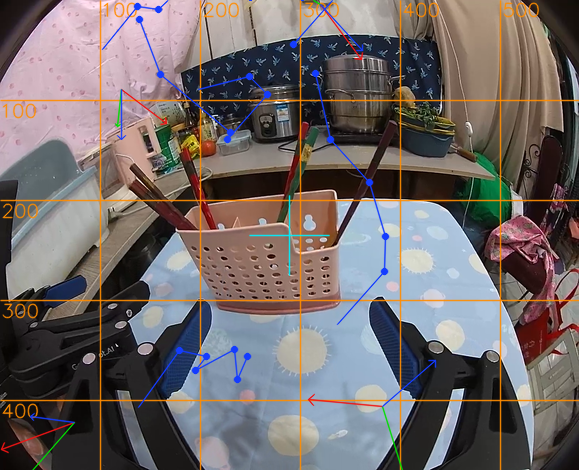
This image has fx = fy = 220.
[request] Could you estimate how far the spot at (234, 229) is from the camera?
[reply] Estimated at 22 centimeters.
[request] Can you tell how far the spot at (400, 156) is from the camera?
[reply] Somewhere near 68 centimeters.
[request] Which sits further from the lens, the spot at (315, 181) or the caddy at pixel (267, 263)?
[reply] the spot at (315, 181)
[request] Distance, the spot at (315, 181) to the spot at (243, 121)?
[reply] Around 60 centimeters, point to point.
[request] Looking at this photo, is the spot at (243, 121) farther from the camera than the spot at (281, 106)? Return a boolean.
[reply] true
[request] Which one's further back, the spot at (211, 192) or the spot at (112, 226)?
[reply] My answer is the spot at (211, 192).
